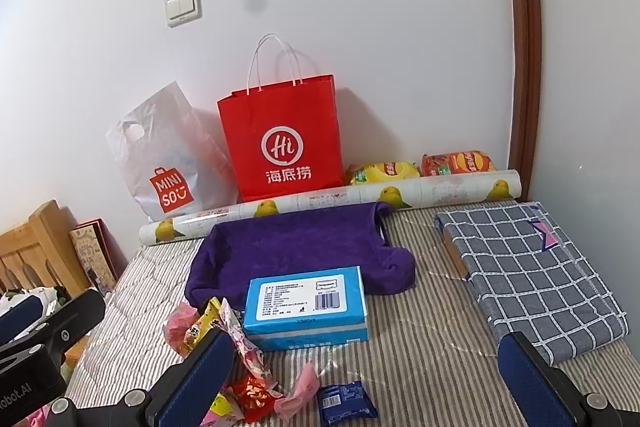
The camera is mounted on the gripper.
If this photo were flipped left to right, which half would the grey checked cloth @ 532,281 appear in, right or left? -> Left.
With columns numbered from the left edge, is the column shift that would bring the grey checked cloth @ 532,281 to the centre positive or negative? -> Negative.
